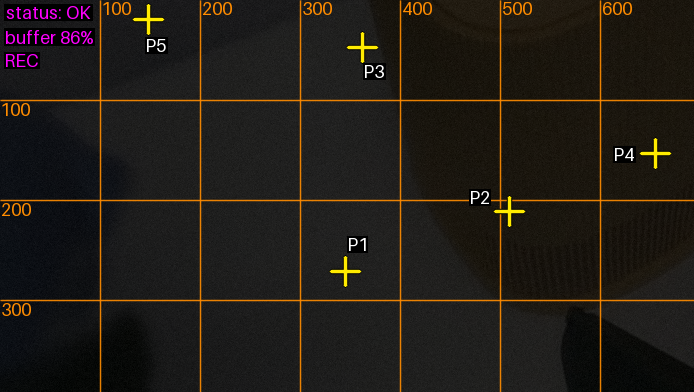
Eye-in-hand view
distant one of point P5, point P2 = Point P5
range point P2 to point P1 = 209 mm
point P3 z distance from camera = 795 mm
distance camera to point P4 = 464 mm
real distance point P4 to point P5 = 572 mm
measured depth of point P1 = 662 mm
